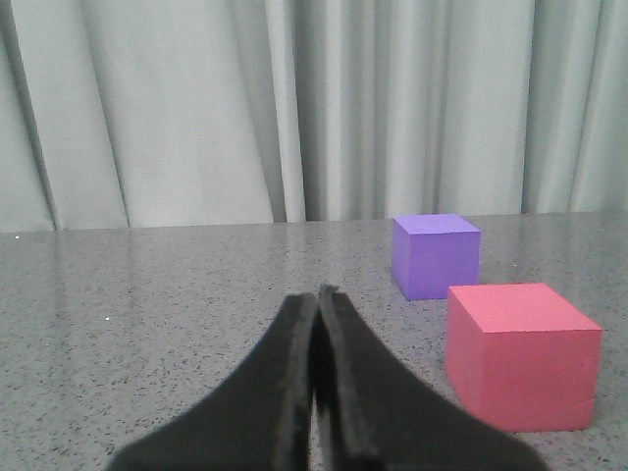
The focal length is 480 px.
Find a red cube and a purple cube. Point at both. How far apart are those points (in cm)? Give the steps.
Red cube: pixel (522, 357), depth ~ 24.4 cm
Purple cube: pixel (435, 245), depth ~ 40.3 cm
Difference across the image ~ 4.6 cm
Depth difference = 40.3 - 24.4 = 15.9 cm
Distance = sqrt(difference across the image**2 + depth difference**2) = sqrt(4.6**2 + 15.9**2) = 16.6 cm
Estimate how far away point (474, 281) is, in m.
0.415
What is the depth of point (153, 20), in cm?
60.6
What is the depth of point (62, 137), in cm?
62.2
